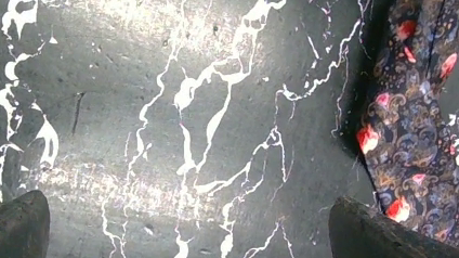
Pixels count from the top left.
1. Distance the end effector must still advance to draw level with the patterned fabric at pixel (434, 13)?
7.2 inches
2. Left or right: where is the patterned fabric relative to the jaws?
Right
